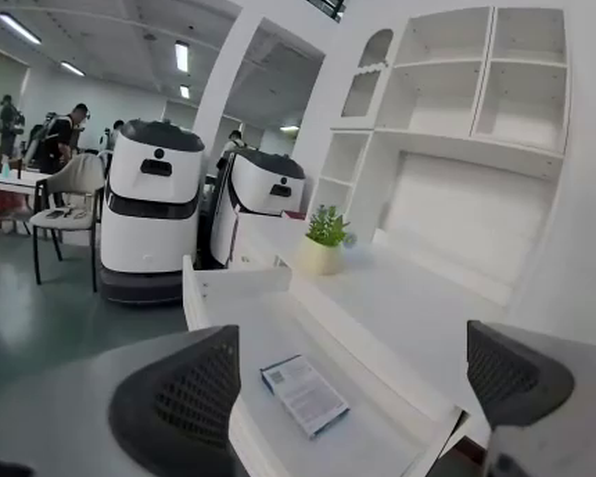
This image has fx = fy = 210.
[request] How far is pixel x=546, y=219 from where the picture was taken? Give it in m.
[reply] about 0.397 meters
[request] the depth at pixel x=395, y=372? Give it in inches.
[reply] about 13.4 inches
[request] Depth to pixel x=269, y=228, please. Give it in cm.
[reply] about 84.3 centimeters
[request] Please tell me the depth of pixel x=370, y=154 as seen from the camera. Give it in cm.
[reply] about 80.2 centimeters
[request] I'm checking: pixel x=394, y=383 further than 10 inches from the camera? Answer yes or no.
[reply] yes
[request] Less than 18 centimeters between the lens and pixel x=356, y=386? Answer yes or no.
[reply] no
